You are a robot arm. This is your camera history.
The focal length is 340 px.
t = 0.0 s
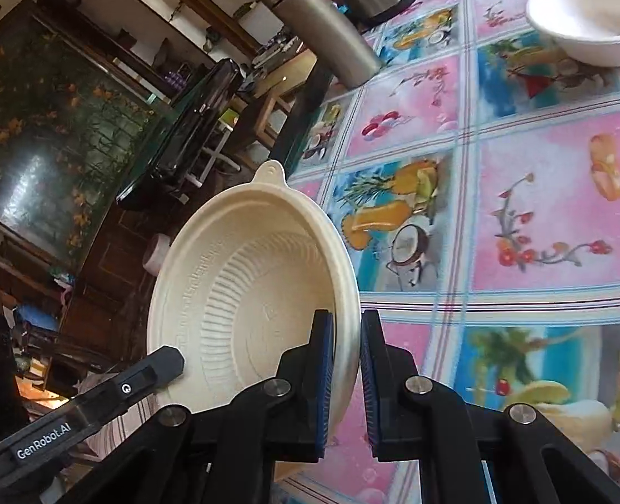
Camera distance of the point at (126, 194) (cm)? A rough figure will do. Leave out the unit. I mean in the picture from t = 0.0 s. 185
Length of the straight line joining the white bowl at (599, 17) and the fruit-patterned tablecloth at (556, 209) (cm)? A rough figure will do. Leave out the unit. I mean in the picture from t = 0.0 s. 22
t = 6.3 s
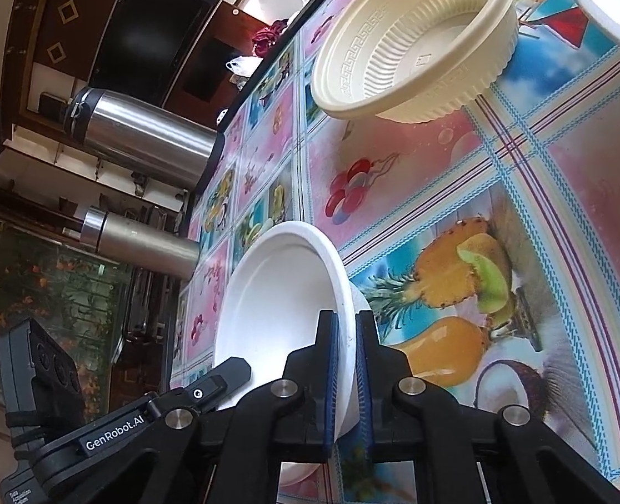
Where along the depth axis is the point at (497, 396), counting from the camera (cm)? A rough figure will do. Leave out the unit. 10
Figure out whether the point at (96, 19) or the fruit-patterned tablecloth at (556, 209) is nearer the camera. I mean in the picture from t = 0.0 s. fruit-patterned tablecloth at (556, 209)
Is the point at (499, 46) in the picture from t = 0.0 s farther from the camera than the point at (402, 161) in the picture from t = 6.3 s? Yes.
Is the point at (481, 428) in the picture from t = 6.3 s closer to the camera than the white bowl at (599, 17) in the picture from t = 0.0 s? Yes.
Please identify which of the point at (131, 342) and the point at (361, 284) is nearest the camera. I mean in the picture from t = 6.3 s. point at (361, 284)
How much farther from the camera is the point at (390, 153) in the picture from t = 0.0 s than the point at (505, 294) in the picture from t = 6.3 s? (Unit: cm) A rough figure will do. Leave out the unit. 19
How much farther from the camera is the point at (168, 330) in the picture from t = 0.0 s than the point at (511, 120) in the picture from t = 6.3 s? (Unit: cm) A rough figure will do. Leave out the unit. 7
